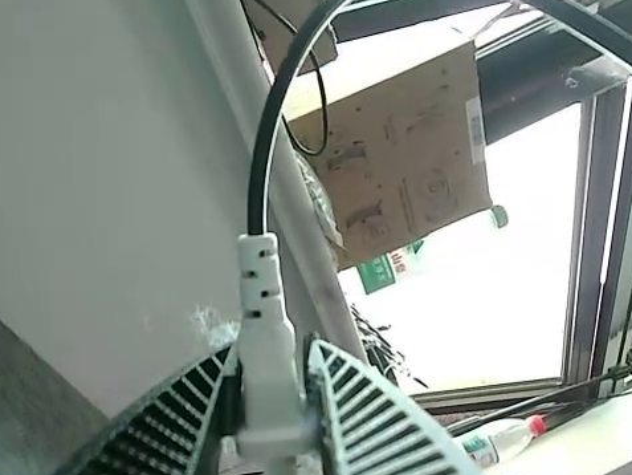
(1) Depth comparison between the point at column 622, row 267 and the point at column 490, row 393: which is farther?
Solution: point at column 490, row 393
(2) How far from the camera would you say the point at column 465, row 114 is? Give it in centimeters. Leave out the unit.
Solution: 52.9
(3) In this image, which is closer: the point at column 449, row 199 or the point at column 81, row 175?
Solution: point at column 81, row 175
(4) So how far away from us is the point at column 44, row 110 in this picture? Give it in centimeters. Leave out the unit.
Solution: 37.5
